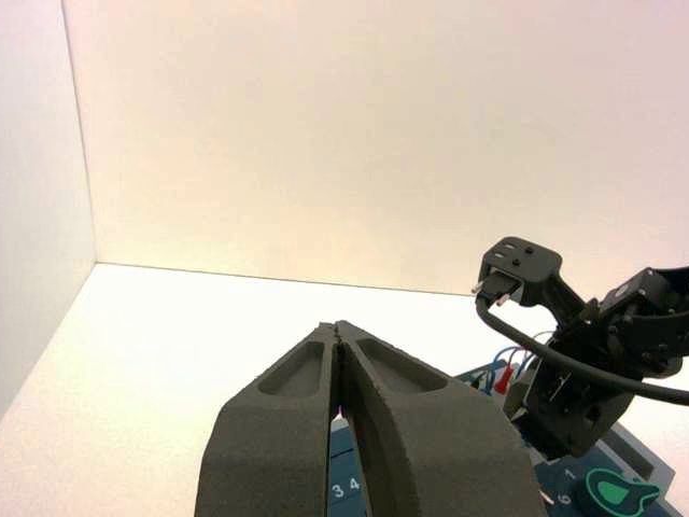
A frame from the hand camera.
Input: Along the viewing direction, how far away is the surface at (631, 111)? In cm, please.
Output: 59.9 cm
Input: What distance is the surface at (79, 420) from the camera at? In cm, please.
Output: 45.3 cm
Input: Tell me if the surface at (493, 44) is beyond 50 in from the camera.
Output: no
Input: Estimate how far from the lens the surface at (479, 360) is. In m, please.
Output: 0.622 m
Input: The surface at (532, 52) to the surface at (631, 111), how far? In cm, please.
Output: 15.0 cm
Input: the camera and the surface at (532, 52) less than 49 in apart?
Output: yes
